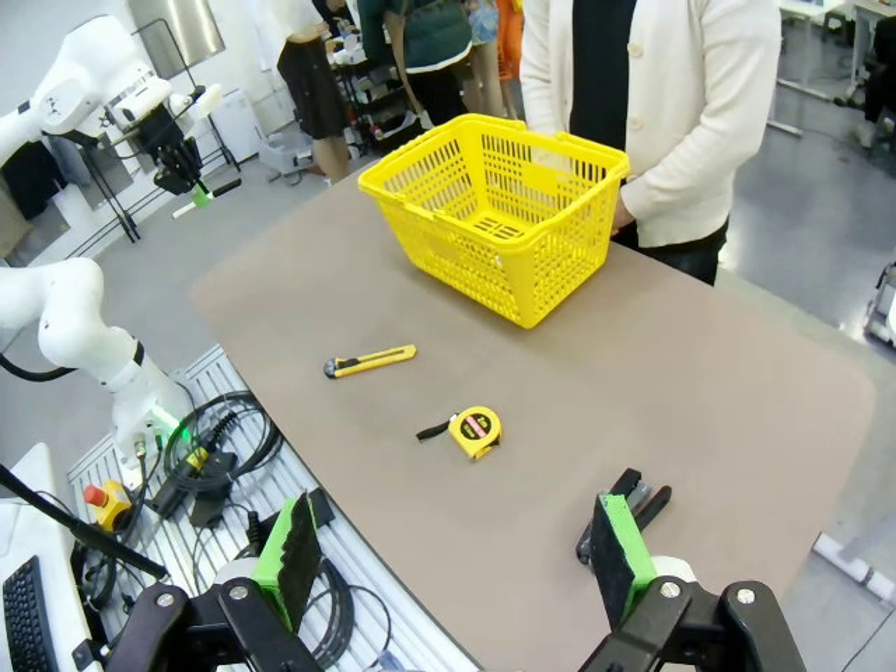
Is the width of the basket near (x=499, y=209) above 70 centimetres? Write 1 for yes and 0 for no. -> 0
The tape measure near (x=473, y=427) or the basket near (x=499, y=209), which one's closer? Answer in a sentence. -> Between the basket near (x=499, y=209) and the tape measure near (x=473, y=427), the lens is nearest to the tape measure.
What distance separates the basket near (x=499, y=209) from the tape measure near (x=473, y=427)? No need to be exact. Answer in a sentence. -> distance from the basket near (x=499, y=209) to the tape measure near (x=473, y=427) is roughly 46 centimetres
